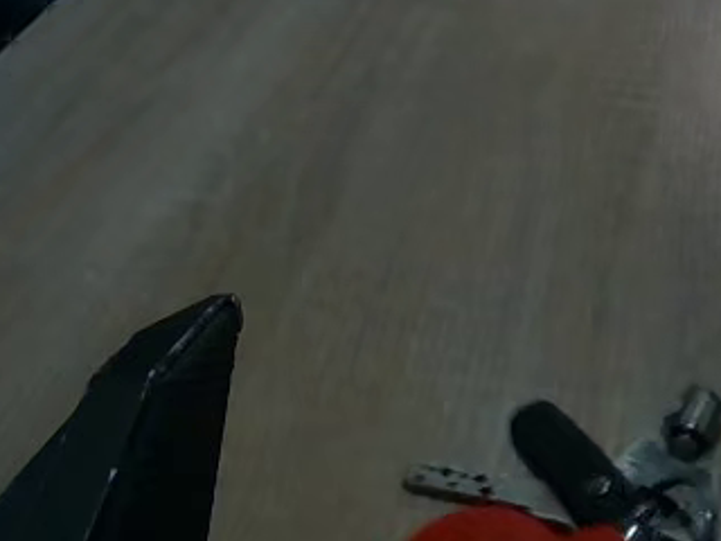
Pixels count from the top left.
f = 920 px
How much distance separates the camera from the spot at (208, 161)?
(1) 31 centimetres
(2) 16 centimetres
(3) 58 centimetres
(1)
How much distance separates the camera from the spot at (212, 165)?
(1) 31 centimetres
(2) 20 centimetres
(1)
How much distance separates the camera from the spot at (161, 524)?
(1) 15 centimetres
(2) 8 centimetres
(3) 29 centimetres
(2)
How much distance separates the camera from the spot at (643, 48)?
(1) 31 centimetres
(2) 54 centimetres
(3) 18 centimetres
(1)
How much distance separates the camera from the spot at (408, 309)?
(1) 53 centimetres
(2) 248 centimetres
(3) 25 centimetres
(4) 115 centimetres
(3)
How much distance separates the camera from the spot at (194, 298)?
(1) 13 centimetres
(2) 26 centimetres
(2)
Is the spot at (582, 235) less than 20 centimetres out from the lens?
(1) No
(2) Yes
(1)
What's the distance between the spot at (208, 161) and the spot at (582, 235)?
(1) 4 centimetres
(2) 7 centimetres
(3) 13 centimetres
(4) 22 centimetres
(3)
